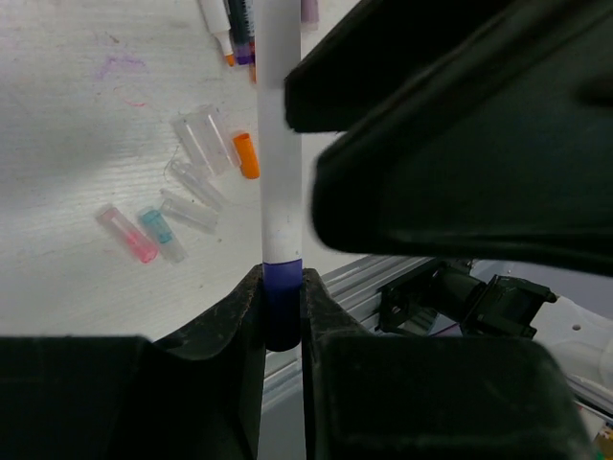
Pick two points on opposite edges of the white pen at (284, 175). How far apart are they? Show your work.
Real size ≈ 1.2 cm
Endpoints: (261, 175), (302, 175)
Size in the image = 302 − 261 = 41 px
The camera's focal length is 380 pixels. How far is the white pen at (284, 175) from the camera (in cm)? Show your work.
Distance from the camera = focal length × real size / size in the image = 380 × 1.2 / 41 = 11.1 cm
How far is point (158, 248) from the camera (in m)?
0.248
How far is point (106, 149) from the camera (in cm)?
20.9
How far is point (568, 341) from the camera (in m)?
0.362
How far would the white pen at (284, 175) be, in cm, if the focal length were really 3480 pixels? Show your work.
Distance from the camera = focal length × real size / size in the image = 3480 × 1.2 / 41 = 101.9 cm
